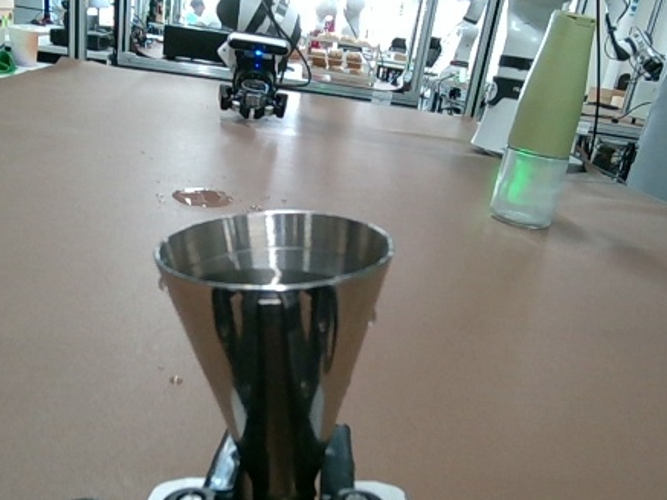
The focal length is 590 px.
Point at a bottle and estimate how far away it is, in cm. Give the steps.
Pixel: (551, 99)
Opposite edges: (518, 111), (575, 126)
Apparent size = sqrt((575 - 518)^2 + (126 - 111)^2) = 59 px
Real size ≈ 6.4 cm
Depth = focal length * real size / apparent size = 590 * 6.4 / 59 = 64.0 cm
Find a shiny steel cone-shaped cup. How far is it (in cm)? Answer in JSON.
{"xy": [277, 287], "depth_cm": 10.1}
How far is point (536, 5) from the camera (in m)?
1.098
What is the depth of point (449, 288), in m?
0.469
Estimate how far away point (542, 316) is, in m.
0.444
